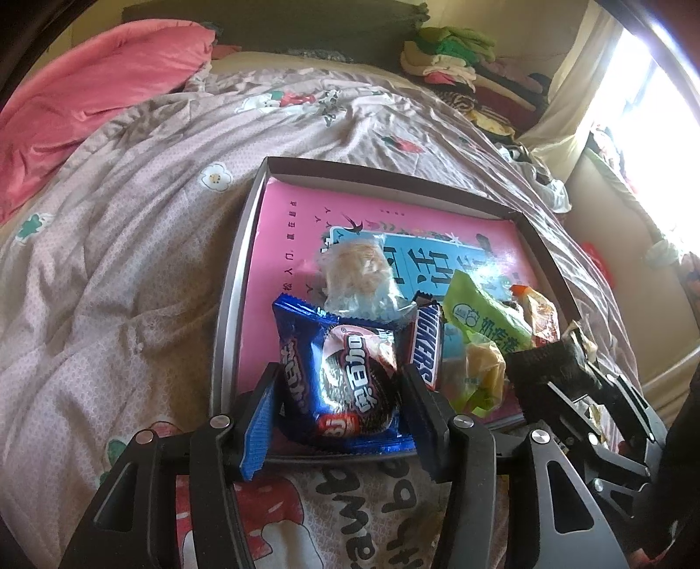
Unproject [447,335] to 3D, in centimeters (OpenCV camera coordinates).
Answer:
(6.4, 2.2, 15.9)

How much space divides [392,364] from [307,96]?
1.744 ft

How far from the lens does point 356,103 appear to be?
43.6 cm

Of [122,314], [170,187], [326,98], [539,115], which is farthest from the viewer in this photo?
[539,115]

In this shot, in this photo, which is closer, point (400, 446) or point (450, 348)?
point (400, 446)

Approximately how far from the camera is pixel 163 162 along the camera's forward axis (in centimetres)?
20.2

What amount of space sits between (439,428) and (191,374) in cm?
12.2

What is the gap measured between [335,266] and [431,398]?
94 mm

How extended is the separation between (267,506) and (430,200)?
0.29 meters

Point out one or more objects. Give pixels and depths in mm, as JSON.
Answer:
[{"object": "lilac strawberry-print duvet", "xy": [131, 227], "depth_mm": 152}, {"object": "blue cookie pack", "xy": [345, 377], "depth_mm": 104}, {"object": "brown chocolate bar", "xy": [426, 345], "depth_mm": 149}, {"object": "pink book cover", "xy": [437, 258], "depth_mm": 221}]

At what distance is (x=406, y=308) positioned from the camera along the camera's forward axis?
0.496ft

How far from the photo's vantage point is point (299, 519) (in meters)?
0.10

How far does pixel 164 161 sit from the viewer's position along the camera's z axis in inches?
8.01

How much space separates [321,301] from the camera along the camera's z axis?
0.17 meters

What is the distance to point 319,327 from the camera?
0.11 meters

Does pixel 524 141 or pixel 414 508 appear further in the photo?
pixel 524 141

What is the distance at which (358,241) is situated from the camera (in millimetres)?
163

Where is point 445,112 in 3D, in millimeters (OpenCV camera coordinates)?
(290, -537, 602)
